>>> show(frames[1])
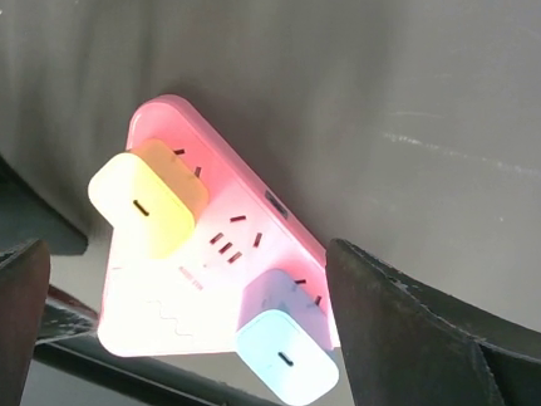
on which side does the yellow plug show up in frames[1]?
left
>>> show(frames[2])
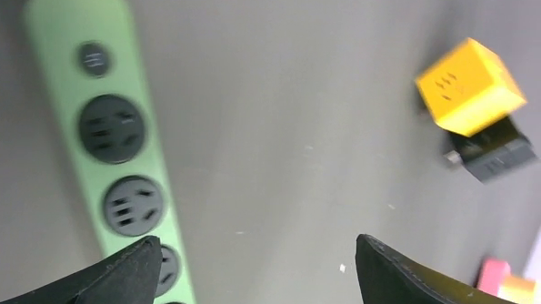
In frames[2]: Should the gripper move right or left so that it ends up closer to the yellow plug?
right
